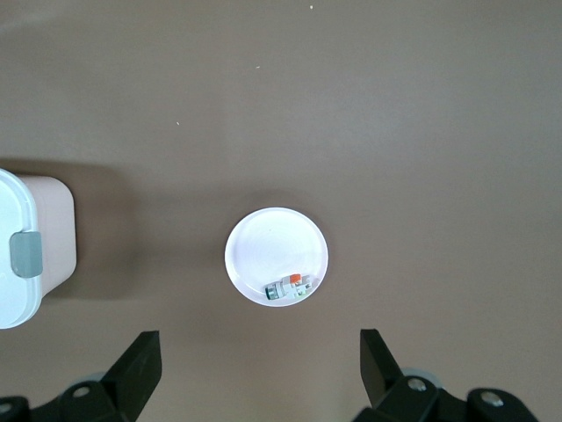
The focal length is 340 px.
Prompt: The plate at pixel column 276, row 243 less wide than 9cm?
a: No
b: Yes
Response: a: No

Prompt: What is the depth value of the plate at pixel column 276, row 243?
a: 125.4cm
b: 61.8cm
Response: b: 61.8cm

